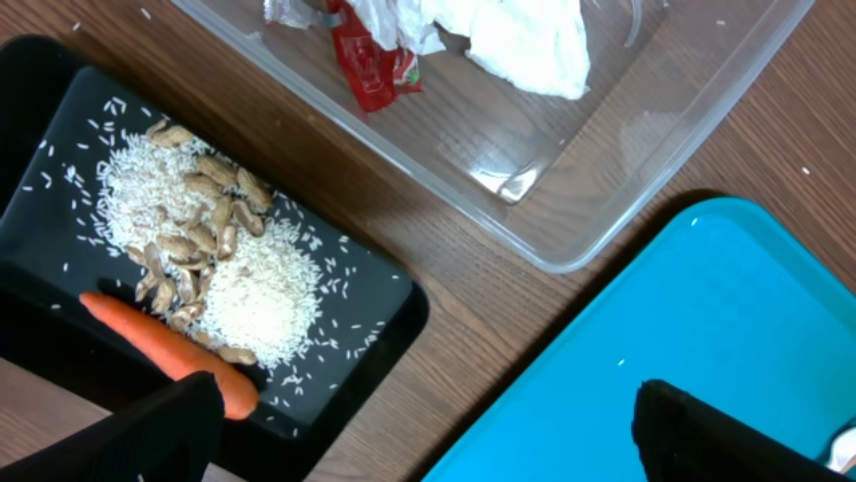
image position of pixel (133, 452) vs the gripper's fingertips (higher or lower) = lower
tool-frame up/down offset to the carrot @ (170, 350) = 12.2 centimeters down
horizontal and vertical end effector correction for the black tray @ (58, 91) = 22.2 centimeters to the left / 3.9 centimeters up
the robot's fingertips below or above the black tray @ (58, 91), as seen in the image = below
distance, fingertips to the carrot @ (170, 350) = 26.5 centimeters
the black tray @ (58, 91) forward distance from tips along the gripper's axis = 20.0 centimeters
